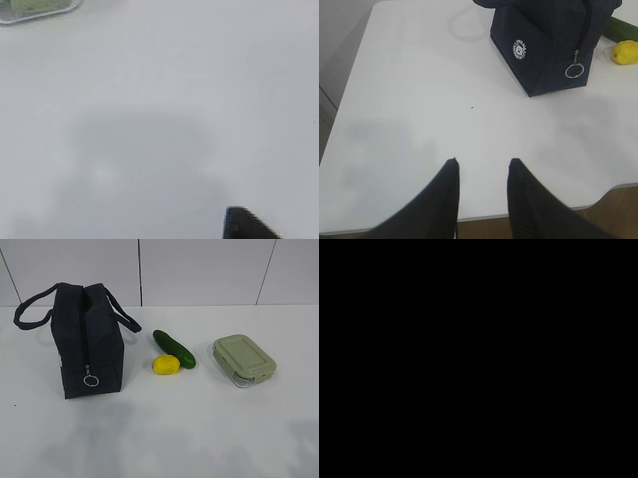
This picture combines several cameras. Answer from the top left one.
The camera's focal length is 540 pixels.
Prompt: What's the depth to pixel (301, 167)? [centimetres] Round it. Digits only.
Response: 39

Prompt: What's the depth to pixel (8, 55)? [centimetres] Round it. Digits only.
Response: 44

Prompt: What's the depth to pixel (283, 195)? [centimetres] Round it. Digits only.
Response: 38

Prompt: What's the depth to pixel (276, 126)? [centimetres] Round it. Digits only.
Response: 41

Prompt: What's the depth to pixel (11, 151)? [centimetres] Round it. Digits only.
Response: 38

